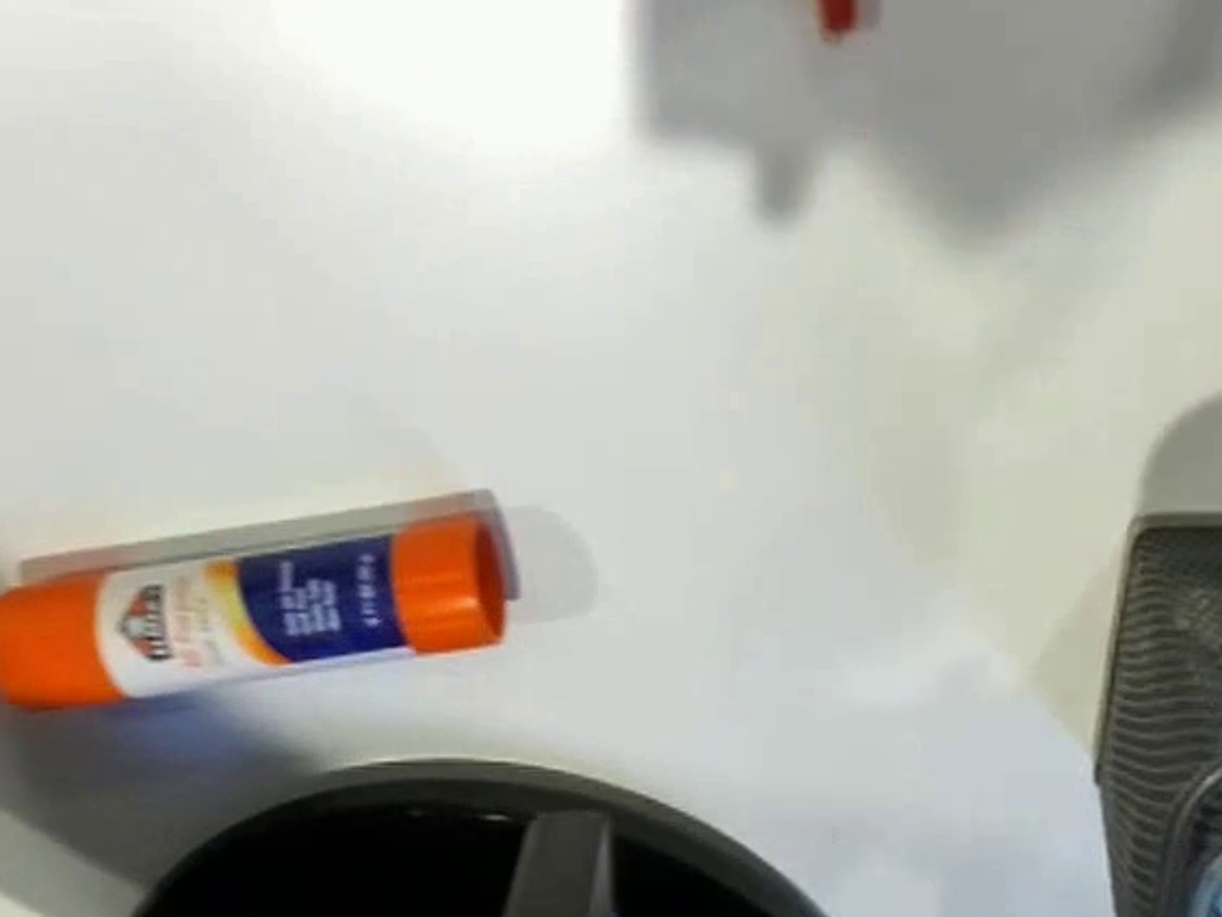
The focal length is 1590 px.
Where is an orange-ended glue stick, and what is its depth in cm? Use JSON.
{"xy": [146, 629], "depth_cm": 32.0}
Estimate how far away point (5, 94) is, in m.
0.290
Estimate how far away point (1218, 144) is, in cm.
29.7
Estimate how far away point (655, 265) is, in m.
0.308
